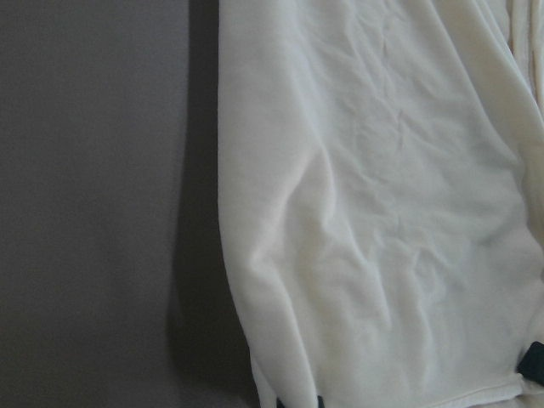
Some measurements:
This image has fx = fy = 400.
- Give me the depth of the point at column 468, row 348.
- Its depth is about 21.9 cm.
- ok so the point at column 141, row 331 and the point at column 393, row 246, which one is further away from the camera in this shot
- The point at column 393, row 246 is further.
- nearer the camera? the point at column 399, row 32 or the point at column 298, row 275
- The point at column 298, row 275, it seems.
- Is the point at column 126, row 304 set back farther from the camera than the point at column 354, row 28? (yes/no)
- no
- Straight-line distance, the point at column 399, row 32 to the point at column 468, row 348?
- It's about 17.9 cm.
